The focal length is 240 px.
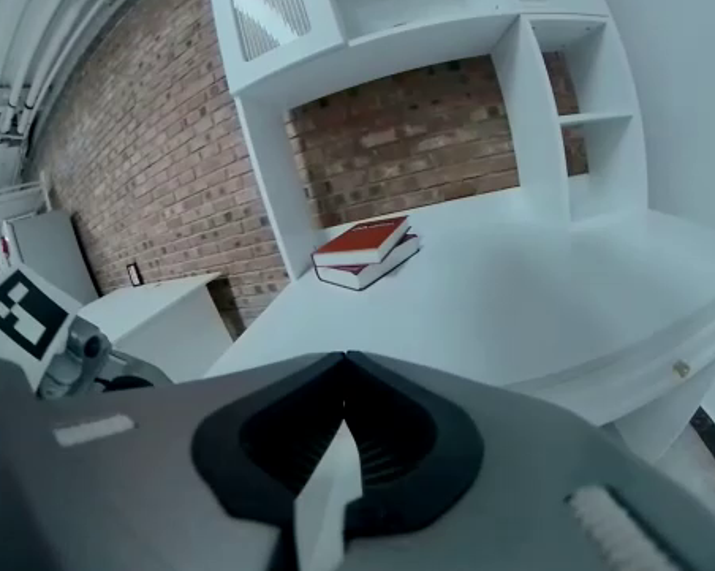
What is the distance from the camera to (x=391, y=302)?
1.387ft

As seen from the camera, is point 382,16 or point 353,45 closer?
point 353,45

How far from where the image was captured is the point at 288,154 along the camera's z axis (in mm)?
652

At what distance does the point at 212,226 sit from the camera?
952 mm

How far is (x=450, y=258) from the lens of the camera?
1.691ft

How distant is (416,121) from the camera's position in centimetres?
63.9

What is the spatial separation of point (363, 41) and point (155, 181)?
1.176 meters

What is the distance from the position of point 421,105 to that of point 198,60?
949mm

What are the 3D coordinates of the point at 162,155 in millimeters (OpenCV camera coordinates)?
(-940, -574, 826)

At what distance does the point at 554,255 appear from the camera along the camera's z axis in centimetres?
38.6

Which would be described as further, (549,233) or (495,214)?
(495,214)

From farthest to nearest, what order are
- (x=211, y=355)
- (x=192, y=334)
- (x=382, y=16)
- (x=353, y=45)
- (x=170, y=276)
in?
(x=170, y=276), (x=211, y=355), (x=192, y=334), (x=382, y=16), (x=353, y=45)

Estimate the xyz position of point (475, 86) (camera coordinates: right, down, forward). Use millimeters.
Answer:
(390, -609, 551)

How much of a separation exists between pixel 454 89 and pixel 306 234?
67.6cm

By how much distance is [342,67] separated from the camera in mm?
433

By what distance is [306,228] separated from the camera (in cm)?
72.9

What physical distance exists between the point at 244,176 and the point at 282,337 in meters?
0.732

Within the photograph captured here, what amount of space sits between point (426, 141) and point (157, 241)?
1409 mm

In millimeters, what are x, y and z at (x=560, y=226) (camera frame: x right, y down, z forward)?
(491, -117, 469)

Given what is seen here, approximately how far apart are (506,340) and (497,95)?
76.6cm

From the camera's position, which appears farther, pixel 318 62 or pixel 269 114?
pixel 269 114

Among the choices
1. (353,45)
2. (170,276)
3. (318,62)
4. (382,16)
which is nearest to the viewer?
(353,45)

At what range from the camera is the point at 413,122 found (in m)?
0.643
